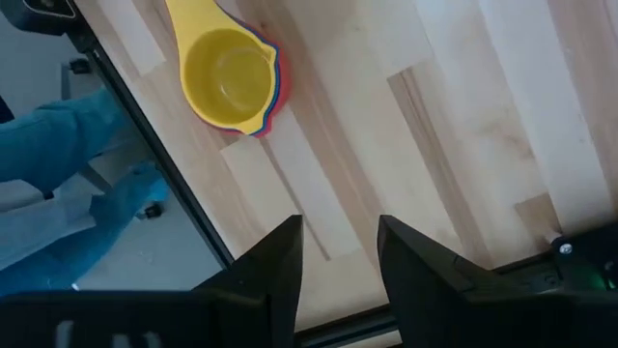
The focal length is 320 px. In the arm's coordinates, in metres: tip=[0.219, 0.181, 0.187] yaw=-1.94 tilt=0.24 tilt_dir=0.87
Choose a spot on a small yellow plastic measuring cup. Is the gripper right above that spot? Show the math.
Small yellow plastic measuring cup: at (230, 78)
Going straight down, the gripper lands at: (373, 139)
Gap right in the image: about -0.125 m
Gap up in the image: about 0.054 m
Image right, in the arm's axes = (cos(yaw), sin(yaw)) = (cos(-1.94), sin(-1.94)) = (-0.361, -0.933)
Image up, in the arm's axes = (-sin(yaw), cos(yaw)) = (0.933, -0.361)
Move = gap right * image right + gap up * image up = -0.125 * (-0.361, -0.933) + 0.054 * (0.933, -0.361) = (0.096, 0.097) m
Goal = tip + move = (0.219, 0.181) + (0.096, 0.097) = (0.315, 0.278) m
Distance to move = sqrt(0.096^2 + 0.097^2) = 0.136 m
Lined up (within 0.02 m)? 0.136 >= 0.02, so no
